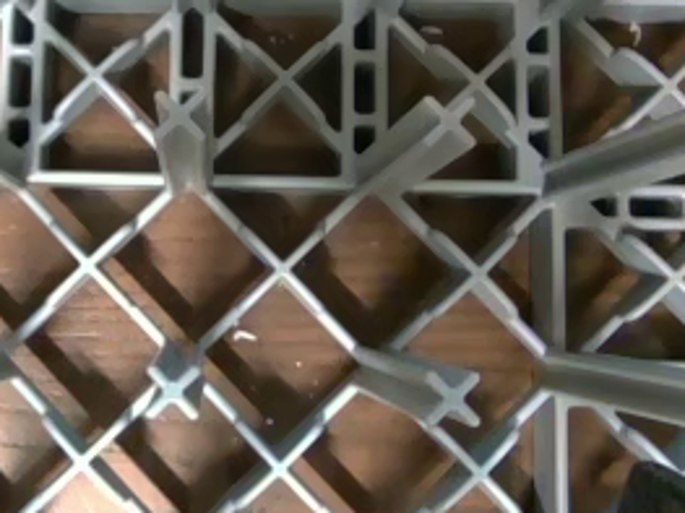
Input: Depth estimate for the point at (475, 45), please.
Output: ~262 mm
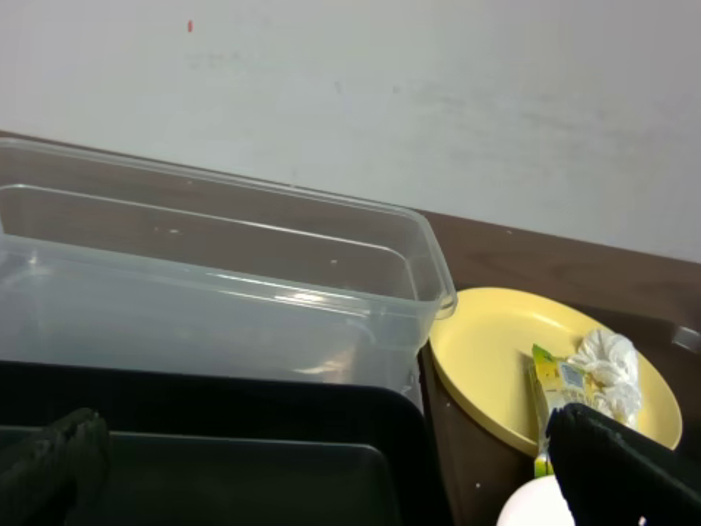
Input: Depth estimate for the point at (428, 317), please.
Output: ~246 mm
